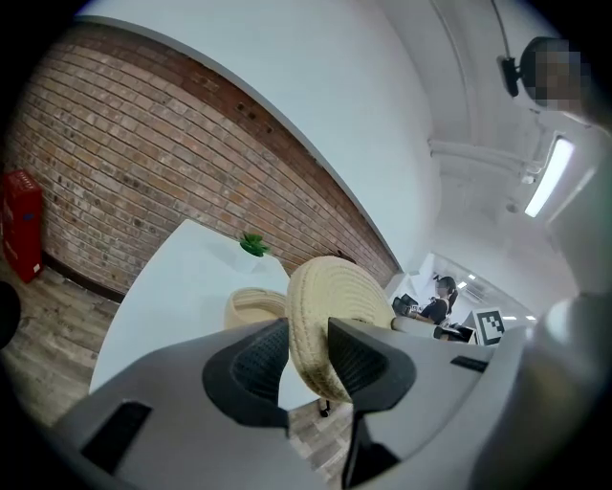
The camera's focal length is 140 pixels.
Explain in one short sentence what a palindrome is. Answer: A palindrome is a word or phrase that reads the same forwards and backwards.
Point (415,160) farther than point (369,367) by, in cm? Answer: about 114.6cm
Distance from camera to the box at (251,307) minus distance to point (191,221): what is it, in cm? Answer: about -25.7cm
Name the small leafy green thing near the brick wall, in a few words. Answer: A plant
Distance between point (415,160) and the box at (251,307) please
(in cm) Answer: about 190.6cm
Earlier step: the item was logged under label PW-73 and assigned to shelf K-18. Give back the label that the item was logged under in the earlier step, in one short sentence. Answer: The item was logged under label PW-73.
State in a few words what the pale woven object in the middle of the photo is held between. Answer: The gripper's black jaws
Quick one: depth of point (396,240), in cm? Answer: about 165.2cm
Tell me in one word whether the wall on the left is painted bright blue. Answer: No
